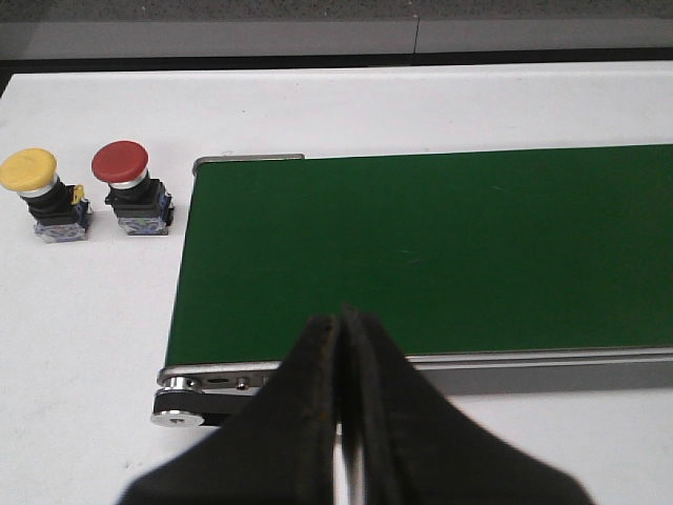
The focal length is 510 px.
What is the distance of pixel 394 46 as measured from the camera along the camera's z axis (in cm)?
52.3

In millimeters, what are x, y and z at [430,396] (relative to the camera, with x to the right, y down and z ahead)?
(14, 25, 77)

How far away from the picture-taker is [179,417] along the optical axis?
0.891ft

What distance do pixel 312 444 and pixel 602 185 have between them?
346 mm

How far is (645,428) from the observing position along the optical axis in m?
0.33

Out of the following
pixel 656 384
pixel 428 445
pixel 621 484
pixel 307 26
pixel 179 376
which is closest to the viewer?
pixel 428 445

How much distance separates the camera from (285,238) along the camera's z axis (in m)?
0.33

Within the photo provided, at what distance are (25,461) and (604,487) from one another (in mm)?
350

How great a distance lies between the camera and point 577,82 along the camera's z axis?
515 millimetres

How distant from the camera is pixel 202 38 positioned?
0.51 metres

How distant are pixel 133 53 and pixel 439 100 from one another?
0.31 metres

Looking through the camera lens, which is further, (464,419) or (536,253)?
(536,253)

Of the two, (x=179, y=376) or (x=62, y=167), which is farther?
(x=62, y=167)

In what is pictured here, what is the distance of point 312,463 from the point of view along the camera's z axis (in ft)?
0.20

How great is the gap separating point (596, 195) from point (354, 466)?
1.008 ft

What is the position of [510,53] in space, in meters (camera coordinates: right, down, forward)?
(0.178, -0.181, 0.534)

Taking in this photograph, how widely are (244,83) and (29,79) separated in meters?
0.22

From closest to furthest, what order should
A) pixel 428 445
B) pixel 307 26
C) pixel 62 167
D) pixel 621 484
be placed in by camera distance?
pixel 428 445
pixel 621 484
pixel 62 167
pixel 307 26

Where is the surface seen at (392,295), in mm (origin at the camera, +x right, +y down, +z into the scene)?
(33, 39, 307)

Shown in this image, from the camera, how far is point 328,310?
30.2 cm

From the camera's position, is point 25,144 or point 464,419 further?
point 25,144

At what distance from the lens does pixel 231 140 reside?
475 millimetres

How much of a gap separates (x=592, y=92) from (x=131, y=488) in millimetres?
552
